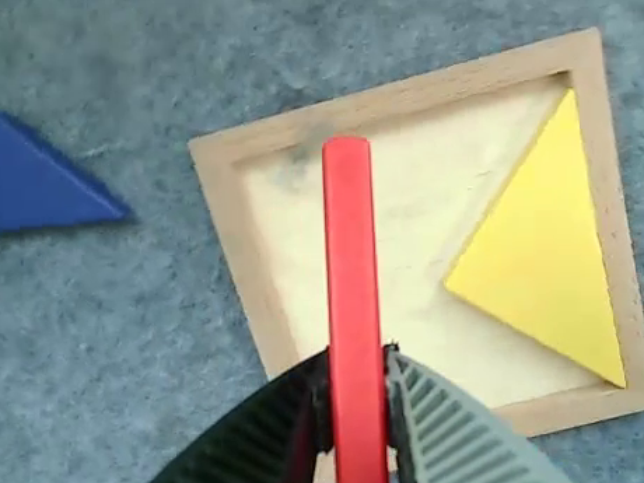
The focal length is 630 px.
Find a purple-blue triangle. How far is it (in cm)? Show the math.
Location: (16, 185)
Edges: (23, 124), (31, 227)
Apparent size = sqrt((31 - 23)^2 + (227 - 124)^2) = 103 px
Physical size ≈ 3.1 cm
Distance = focal length * physical size / apparent size = 630 * 3.1 / 103 = 19.0 cm
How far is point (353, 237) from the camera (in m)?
0.109
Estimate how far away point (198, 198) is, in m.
0.202
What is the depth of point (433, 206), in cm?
19.8
